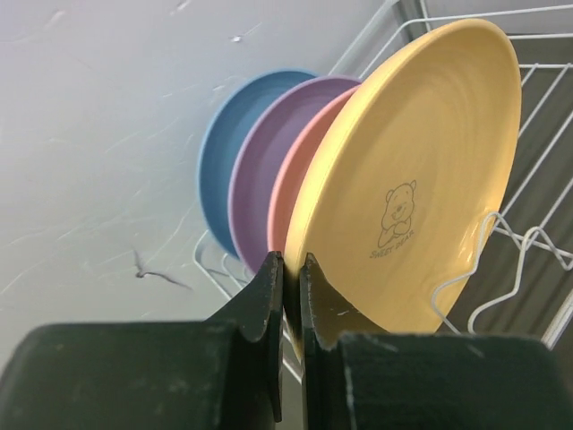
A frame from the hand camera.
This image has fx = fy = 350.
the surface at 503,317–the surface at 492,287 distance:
2.6 cm
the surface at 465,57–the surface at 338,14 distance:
30.6 cm
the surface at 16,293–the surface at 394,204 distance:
34.2 cm
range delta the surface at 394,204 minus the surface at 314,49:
-23.1 cm
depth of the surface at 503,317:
27.8 cm
